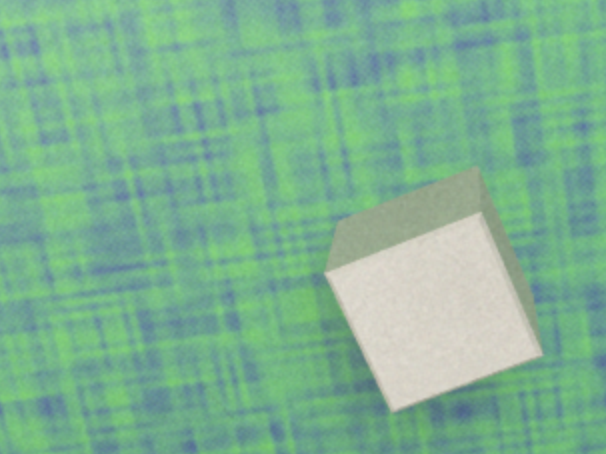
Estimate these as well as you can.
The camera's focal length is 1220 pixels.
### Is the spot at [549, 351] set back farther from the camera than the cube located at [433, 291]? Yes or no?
Yes

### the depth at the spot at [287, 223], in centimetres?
24.1

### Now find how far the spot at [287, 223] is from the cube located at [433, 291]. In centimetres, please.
4.1

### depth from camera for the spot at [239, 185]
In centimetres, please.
24.0

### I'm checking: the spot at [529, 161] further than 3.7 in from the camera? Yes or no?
Yes

